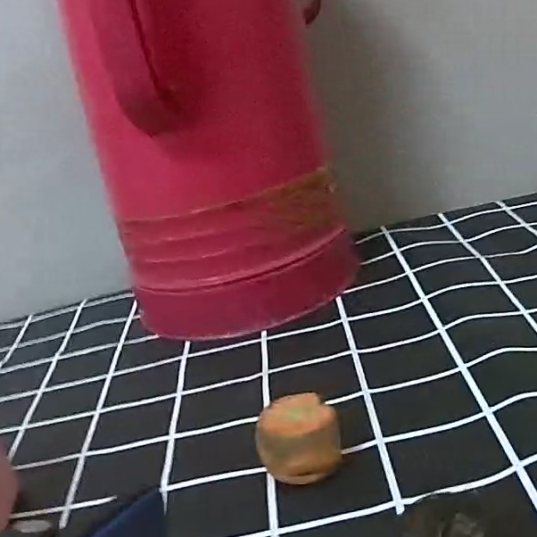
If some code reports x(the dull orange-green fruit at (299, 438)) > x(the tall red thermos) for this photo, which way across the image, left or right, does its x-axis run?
right

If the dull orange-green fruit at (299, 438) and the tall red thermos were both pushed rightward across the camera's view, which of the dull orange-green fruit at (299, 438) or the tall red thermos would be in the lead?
the dull orange-green fruit

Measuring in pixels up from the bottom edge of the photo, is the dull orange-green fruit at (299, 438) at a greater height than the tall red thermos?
no

